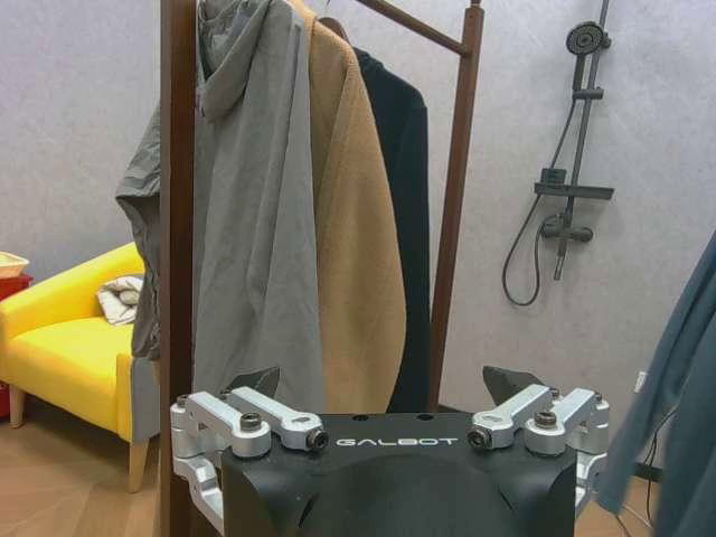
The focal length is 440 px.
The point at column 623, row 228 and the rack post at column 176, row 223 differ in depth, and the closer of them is the rack post at column 176, row 223.
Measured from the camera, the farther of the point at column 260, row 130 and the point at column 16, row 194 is the point at column 16, row 194.
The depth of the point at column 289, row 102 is 50.4 cm.
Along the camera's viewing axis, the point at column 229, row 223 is 59.0 cm out.
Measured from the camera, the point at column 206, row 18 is 61.2 cm away.
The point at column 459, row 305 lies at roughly 202.9 cm from the camera.
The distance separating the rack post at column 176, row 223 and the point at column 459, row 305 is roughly 157.6 cm.
